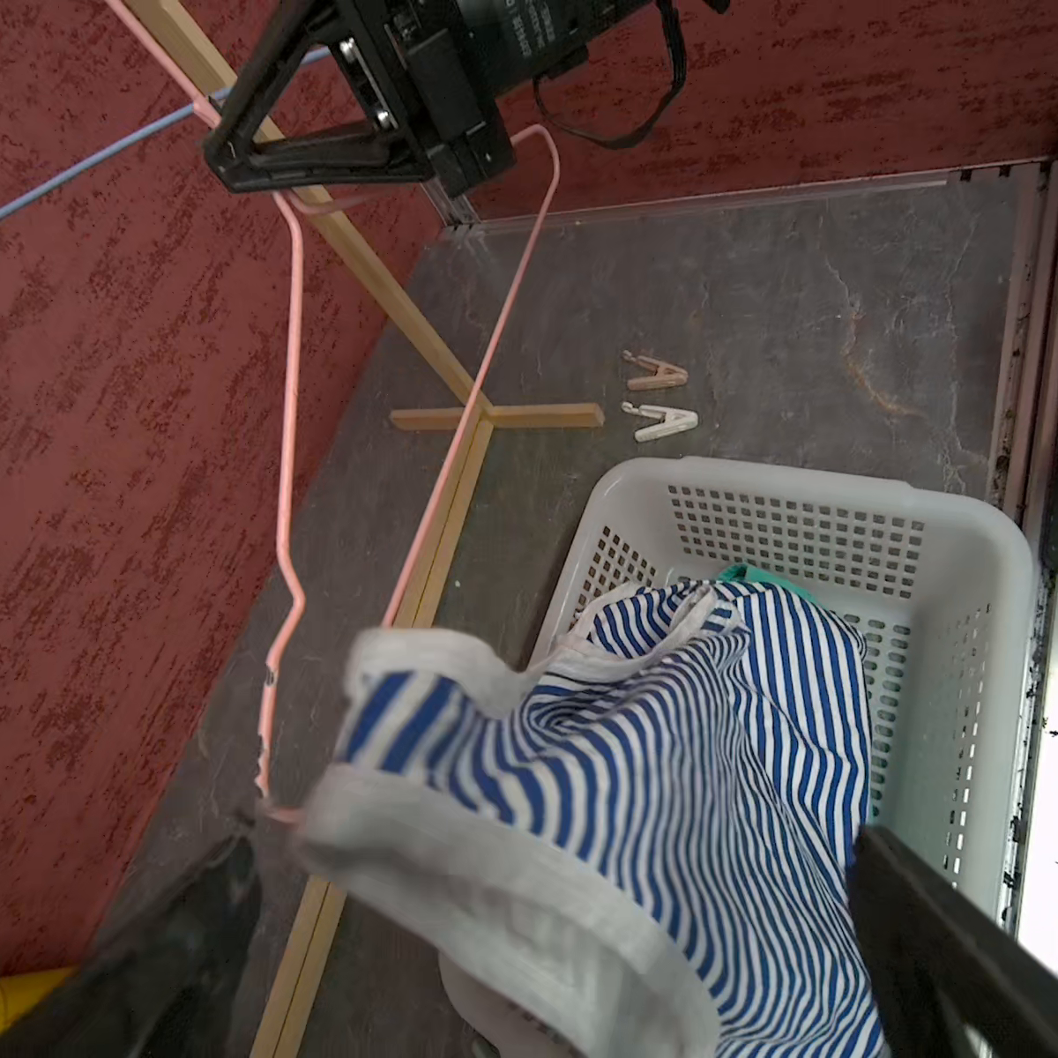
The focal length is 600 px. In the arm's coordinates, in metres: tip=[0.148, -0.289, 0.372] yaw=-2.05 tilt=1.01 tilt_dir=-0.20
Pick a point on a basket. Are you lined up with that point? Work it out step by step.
Basket: pixel (910, 560)
Going straight down, the gripper lands at: (783, 857)
Error right in the image ≈ 0.109 m
Error up in the image ≈ 0.157 m
Image right, in the arm's axes = (cos(yaw), sin(yaw)) = (cos(-2.05), sin(-2.05)) = (-0.461, -0.887)
Image up, in the arm's axes = (-sin(yaw), cos(yaw)) = (0.887, -0.461)
Move = error right × image right + error up × image up = 0.109 × (-0.461, -0.887) + 0.157 × (0.887, -0.461) = (0.089, -0.169) m
New position = tip + move = (0.148, -0.289) + (0.089, -0.169) = (0.237, -0.458) m
Length of the move = √(0.089² + (-0.169)²) = 0.191 m
Lined up (within 0.02 m)? 0.191 ≥ 0.02, so no
